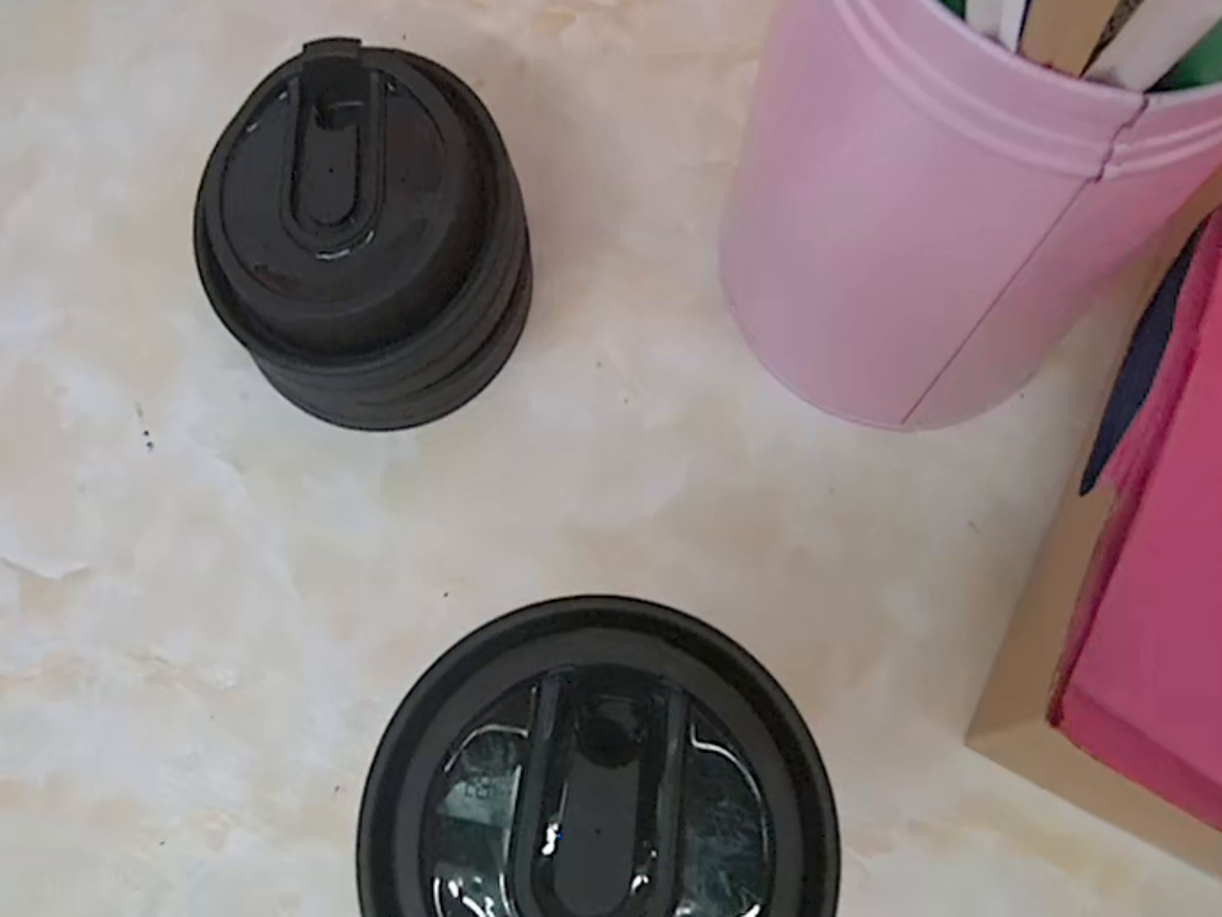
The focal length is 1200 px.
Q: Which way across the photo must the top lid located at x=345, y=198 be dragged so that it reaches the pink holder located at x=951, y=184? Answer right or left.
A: right
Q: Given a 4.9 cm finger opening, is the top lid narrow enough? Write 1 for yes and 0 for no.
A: 0
